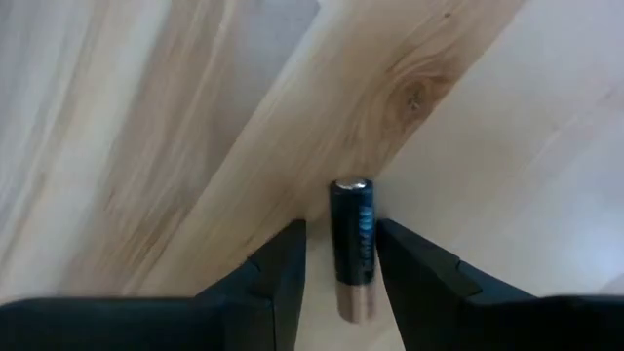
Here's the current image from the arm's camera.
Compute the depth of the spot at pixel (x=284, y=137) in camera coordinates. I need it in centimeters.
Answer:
9.9
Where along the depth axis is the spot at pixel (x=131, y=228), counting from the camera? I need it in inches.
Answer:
4.6
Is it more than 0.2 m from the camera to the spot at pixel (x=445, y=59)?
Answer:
nope
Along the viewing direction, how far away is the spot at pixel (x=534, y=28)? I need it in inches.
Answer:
3.2
